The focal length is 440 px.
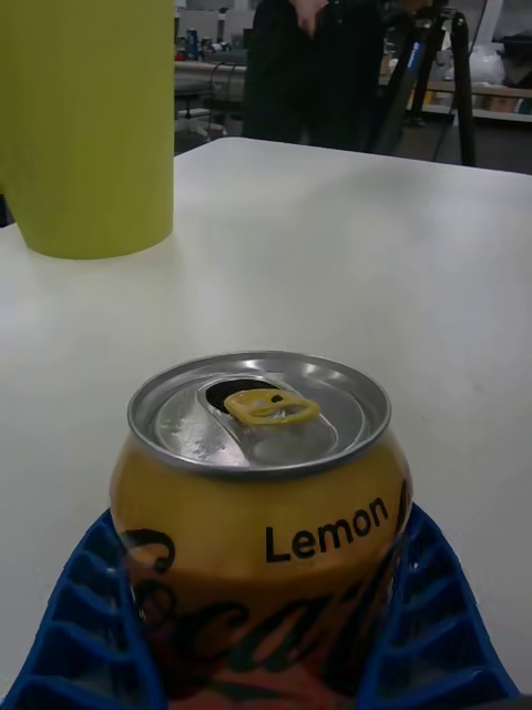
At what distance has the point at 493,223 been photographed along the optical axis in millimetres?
548

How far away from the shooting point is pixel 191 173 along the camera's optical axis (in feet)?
2.25

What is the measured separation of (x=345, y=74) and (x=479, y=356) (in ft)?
4.49

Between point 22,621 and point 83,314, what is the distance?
9.15 inches

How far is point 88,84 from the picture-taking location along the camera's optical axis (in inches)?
13.15

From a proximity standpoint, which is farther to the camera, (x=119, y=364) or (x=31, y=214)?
(x=31, y=214)

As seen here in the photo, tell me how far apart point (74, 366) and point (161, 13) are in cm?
29.5

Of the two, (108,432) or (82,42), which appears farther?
(82,42)

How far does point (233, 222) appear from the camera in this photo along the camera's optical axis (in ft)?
1.71

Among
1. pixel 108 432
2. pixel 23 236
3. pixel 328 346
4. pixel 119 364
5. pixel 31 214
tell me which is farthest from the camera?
pixel 23 236

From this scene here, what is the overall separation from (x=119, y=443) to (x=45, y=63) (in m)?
0.28

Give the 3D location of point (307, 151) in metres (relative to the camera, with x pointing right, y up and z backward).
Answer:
(0.082, 0.393, -0.828)

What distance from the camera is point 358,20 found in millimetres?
1275

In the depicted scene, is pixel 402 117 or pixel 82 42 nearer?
pixel 82 42

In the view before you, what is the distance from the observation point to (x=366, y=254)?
1.507 ft

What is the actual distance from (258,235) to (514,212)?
1.192 feet

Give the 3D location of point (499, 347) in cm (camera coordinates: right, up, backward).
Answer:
(18.0, 0.7, -33.2)

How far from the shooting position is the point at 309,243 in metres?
0.48

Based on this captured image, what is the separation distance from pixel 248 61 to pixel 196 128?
1190 millimetres

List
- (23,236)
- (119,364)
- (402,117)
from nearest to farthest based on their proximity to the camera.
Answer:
(119,364), (23,236), (402,117)

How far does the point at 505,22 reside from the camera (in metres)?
2.34

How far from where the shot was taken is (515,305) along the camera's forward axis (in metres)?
0.39

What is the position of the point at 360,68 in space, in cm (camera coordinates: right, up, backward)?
(29.9, 89.7, -133.9)
